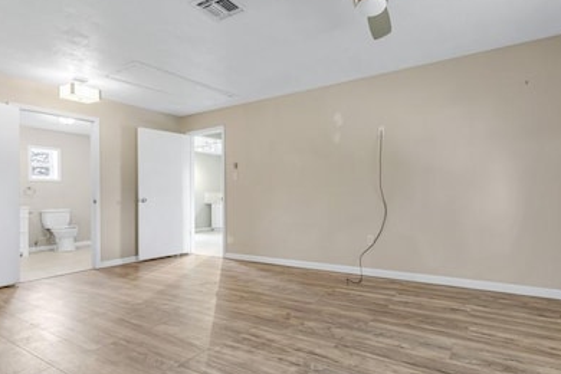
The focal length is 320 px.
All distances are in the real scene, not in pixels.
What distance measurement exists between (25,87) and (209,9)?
9.62ft

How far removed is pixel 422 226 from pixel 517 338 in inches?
59.0

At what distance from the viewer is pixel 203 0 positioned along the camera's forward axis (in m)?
2.42

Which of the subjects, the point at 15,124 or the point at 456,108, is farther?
the point at 15,124

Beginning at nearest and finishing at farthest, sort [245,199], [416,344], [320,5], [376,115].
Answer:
[416,344] < [320,5] < [376,115] < [245,199]

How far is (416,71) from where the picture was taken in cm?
336

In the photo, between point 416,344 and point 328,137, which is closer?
point 416,344

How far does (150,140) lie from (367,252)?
3.64 m

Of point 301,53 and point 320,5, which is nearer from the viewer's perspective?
point 320,5

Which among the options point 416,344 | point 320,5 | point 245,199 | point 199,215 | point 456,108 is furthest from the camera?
point 199,215

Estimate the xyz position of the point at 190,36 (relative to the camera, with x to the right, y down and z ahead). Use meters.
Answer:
(-0.71, -1.29, 2.95)

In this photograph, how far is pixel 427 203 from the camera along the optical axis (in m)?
3.22

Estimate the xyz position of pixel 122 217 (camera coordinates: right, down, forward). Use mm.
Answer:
(-2172, 455, 5089)

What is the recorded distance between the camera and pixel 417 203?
3288 mm

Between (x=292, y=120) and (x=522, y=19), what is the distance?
275cm

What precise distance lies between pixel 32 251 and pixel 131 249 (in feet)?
7.99

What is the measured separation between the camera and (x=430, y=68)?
10.7 feet

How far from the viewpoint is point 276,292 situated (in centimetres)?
321

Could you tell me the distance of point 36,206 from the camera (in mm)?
6611

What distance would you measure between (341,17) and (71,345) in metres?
2.97

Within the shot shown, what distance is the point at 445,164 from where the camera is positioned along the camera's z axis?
10.2ft

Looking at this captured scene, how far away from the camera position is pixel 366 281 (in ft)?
11.3

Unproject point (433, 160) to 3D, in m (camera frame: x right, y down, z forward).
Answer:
(1.67, -0.28, 3.20)
